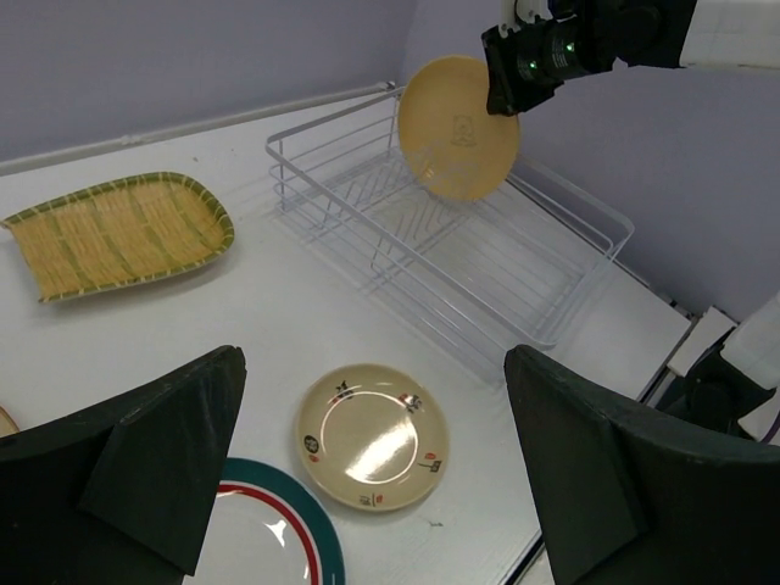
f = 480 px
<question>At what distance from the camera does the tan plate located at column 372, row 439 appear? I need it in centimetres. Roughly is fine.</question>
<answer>47 centimeters.</answer>
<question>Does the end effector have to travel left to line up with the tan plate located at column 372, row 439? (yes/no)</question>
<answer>Yes.</answer>
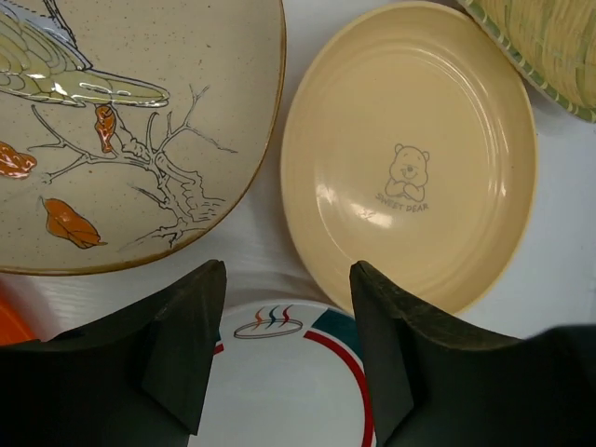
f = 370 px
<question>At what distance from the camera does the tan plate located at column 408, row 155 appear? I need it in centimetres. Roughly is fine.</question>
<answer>24 centimeters.</answer>
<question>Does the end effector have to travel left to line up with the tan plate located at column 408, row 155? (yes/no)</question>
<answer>No.</answer>
